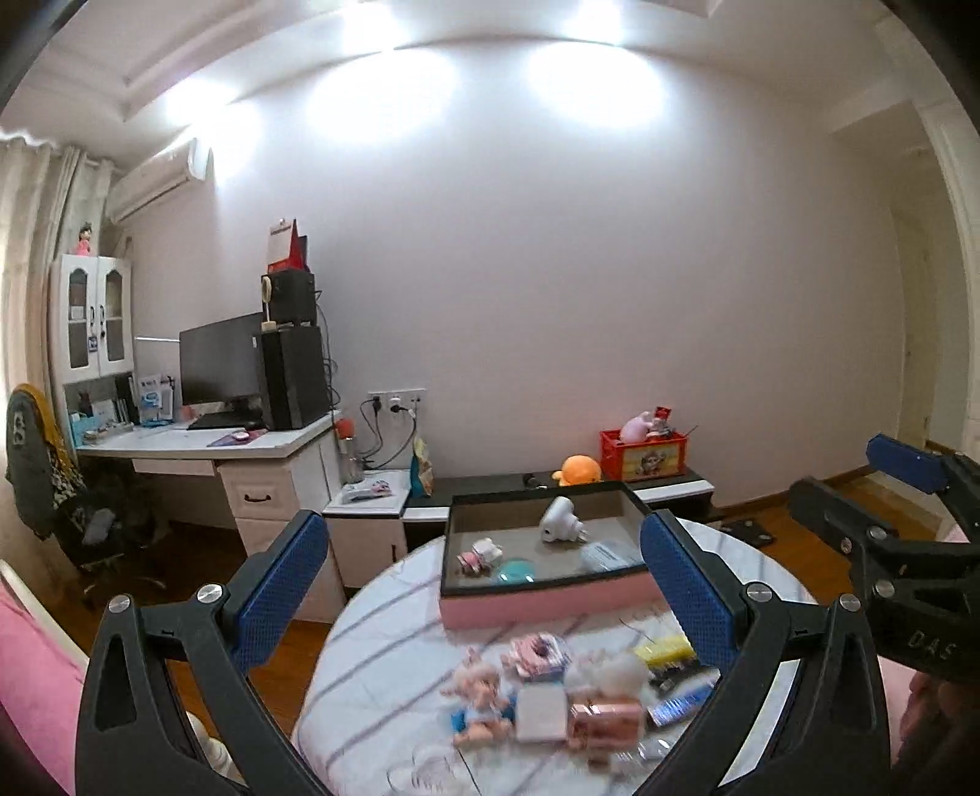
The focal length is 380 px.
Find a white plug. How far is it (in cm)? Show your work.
Pixel: (559, 521)
Opposite edges: (563, 496), (563, 542)
Apparent size = 542 - 496 = 46 px
Real size ≈ 6.5 cm
Distance from the camera = focal length * real size / apparent size = 380 * 6.5 / 46 = 53.7 cm
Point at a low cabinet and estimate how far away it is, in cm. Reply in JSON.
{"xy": [668, 484], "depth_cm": 131.0}
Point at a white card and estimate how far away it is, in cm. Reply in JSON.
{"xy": [539, 720], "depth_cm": 20.8}
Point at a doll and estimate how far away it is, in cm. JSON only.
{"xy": [481, 705], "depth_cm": 21.8}
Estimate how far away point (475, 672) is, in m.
0.242
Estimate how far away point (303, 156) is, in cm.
135.6
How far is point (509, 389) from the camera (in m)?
1.538
